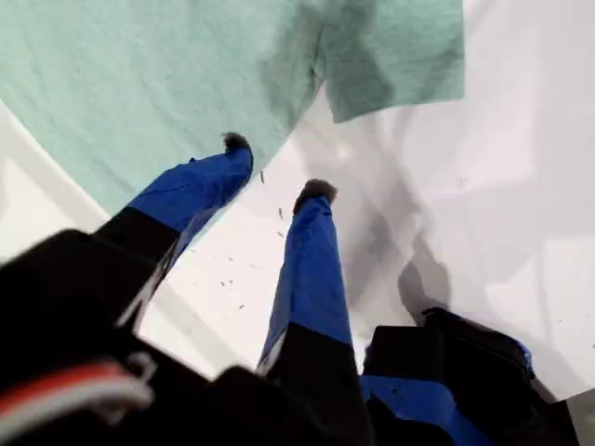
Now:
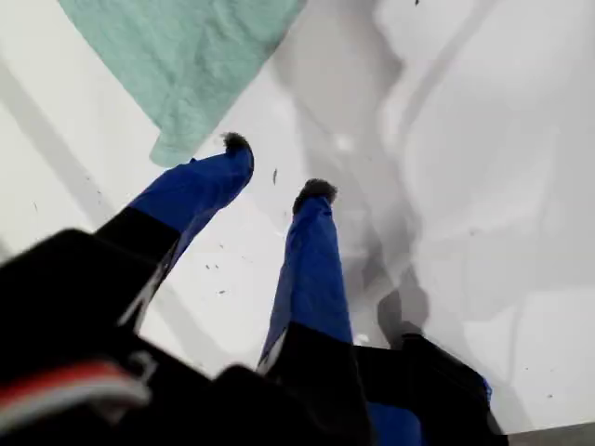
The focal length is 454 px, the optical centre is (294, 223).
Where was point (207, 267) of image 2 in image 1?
[222, 283]
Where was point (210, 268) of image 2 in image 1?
[225, 284]
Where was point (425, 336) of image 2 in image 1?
[447, 308]
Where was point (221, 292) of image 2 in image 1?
[240, 307]
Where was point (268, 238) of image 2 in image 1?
[273, 241]
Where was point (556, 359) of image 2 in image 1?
[589, 302]
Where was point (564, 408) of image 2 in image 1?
out of view
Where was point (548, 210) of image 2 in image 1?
[534, 141]
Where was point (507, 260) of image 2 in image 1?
[507, 205]
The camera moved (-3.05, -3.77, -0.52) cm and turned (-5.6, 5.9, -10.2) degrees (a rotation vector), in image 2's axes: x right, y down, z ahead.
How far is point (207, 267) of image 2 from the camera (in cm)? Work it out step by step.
In image 1: (222, 283)
Lens distortion: small
With the camera's turn undone = (222, 283) rotated by (5.6, -5.9, 10.2) degrees = (168, 221)
Parallax in y = 221 − 267 = -46 px
Pixels from centre = 221 − 223 = -2 px
Depth = (focal length × move down − pixels from centre × move ahead) / parallax = (454 × (-3.77) − (-2) × (-0.52)) / (-46) = (-1711.58 − 1.04) / (-46) = -1712.62 / (-46) = 37.2 cm
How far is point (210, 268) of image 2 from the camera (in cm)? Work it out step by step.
In image 1: (225, 284)
Lens distortion: small
With the camera's turn undone = (225, 284) rotated by (5.6, -5.9, 10.2) degrees = (171, 223)
Parallax in y = 223 − 268 = -45 px
Pixels from centre = 223 − 223 = 0 px
Depth = (focal length × move down − pixels from centre × move ahead) / parallax = (454 × (-3.77) − 0 × (-0.52)) / (-45) = (-1711.58 − 0) / (-45) = -1711.58 / (-45) = 38.0 cm
